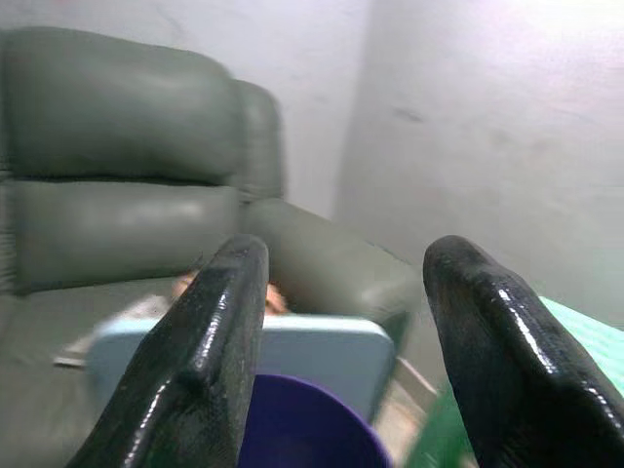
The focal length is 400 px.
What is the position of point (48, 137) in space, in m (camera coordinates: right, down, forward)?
(-0.580, -0.198, 0.877)

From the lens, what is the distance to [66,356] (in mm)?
720

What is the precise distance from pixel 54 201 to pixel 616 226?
1.21 metres

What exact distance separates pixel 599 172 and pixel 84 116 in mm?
1127

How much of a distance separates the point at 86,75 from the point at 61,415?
2.335 ft

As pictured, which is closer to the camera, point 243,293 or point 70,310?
point 243,293

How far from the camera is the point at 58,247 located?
878mm

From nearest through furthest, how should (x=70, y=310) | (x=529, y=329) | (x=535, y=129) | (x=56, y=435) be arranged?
1. (x=529, y=329)
2. (x=56, y=435)
3. (x=70, y=310)
4. (x=535, y=129)

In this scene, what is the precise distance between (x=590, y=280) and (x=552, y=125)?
14.00 inches

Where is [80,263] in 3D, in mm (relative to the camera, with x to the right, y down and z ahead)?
(-516, 81, 889)

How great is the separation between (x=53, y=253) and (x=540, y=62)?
3.918 ft

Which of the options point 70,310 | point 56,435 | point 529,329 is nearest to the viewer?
point 529,329

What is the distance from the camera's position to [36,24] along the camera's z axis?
1041 millimetres

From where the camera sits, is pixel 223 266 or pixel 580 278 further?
pixel 580 278

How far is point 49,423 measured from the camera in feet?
1.84

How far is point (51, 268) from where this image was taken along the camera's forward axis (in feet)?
2.87

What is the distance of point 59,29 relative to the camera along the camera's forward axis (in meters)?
0.94

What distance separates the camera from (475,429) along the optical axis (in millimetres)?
73

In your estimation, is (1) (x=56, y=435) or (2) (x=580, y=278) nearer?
(1) (x=56, y=435)

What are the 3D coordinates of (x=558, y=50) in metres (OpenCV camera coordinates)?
(0.561, -0.402, 0.897)

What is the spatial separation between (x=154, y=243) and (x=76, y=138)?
0.946ft

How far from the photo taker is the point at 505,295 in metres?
0.07

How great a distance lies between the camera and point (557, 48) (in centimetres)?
89.9
